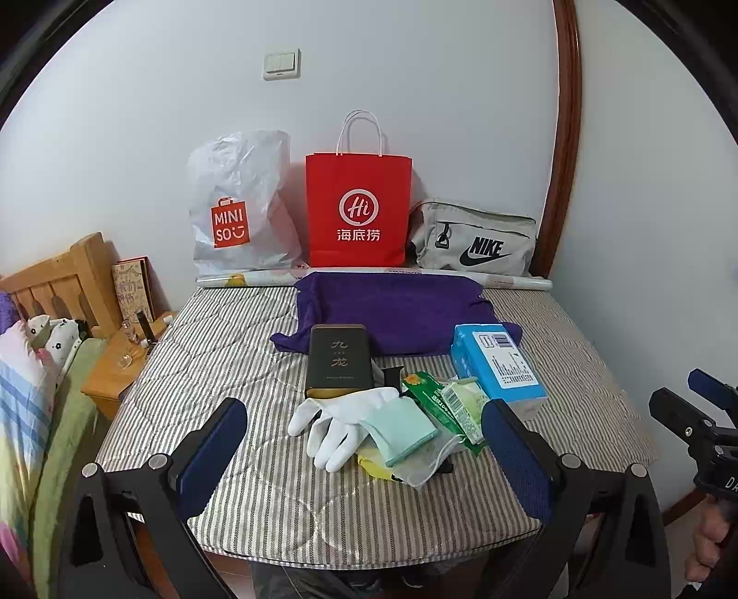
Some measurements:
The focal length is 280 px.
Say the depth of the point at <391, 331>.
19.2 inches

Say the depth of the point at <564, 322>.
21.9 inches

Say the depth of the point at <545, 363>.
17.3 inches

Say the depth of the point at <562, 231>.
27.7 inches

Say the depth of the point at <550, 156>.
24.5 inches

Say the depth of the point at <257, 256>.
22.3 inches

